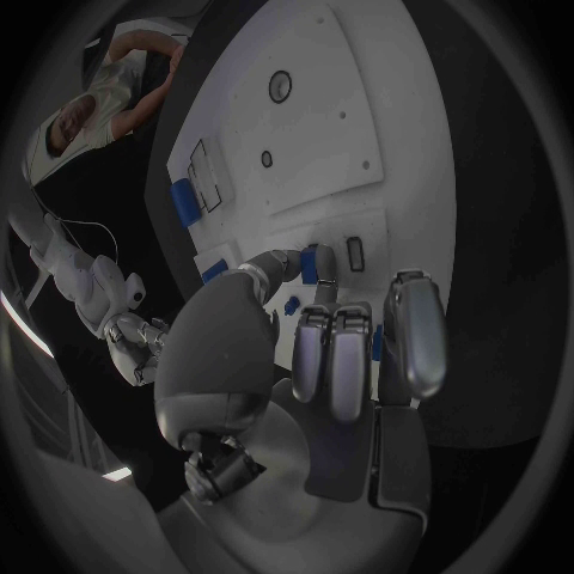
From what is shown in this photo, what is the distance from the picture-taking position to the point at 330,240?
12.8cm

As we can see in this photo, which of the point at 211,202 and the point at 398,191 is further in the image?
the point at 211,202

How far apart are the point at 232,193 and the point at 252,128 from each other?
6.9 cm

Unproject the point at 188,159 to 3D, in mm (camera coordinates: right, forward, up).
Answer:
(-156, 194, 159)

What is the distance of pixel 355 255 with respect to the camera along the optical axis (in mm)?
121

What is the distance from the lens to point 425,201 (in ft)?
0.264

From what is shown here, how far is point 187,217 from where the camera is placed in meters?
0.211

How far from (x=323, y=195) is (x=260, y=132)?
0.240 ft

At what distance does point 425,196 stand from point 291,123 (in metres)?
0.105

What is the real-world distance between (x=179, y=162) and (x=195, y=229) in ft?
0.337

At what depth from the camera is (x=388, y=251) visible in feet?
0.343

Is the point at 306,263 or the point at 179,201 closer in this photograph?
the point at 306,263

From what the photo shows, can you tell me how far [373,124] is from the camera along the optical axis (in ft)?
0.241

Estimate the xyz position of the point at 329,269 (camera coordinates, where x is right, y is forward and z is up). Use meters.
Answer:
(0.031, 0.121, 0.010)

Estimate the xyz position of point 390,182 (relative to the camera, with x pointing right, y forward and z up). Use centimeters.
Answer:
(7.0, 8.9, 5.8)

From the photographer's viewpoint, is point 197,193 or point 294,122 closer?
point 294,122

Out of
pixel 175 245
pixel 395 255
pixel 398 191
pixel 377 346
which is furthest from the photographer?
pixel 175 245

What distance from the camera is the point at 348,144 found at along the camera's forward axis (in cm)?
8.7

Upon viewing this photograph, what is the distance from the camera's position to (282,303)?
0.218 metres

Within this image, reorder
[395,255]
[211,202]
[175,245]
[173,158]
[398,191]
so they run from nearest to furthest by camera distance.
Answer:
[398,191], [395,255], [211,202], [173,158], [175,245]

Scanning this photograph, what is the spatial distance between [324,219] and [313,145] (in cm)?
4.9

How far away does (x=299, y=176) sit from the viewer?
0.117m
